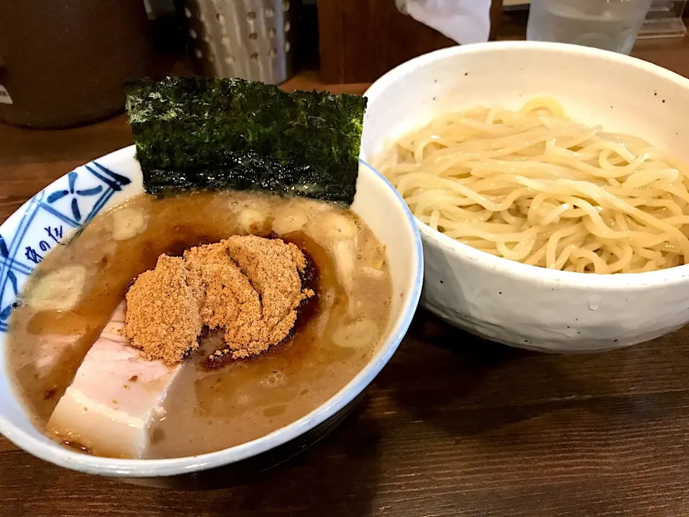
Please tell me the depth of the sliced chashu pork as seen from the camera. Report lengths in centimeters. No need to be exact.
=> 28
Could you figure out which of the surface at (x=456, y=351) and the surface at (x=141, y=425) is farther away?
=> surface at (x=456, y=351)
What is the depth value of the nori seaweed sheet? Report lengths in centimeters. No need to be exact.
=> 34
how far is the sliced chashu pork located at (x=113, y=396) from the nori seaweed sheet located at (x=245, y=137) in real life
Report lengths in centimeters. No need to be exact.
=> 12
